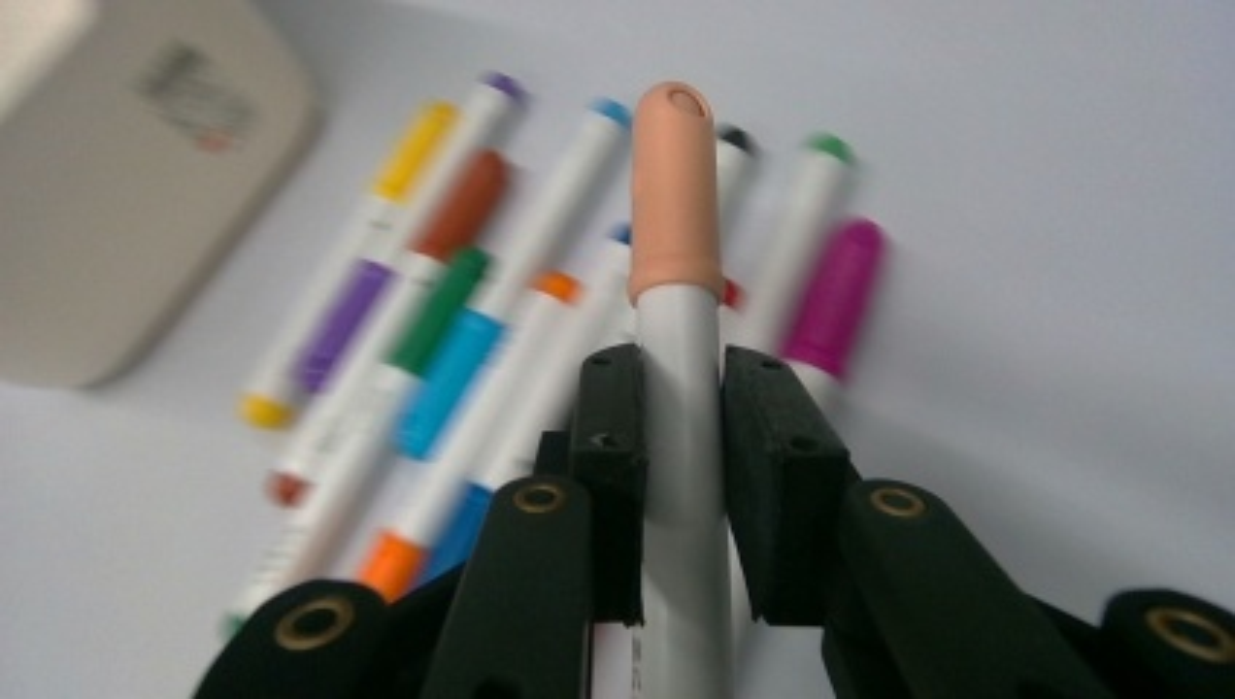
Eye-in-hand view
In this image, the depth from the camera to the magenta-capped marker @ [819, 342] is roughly 16 centimeters.
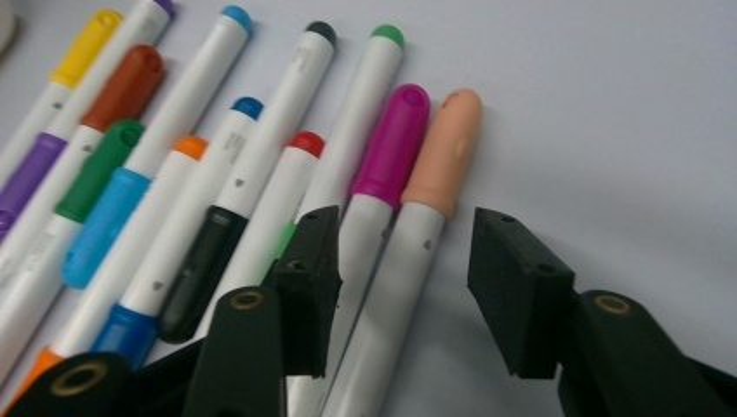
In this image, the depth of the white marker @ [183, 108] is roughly 16 centimeters.
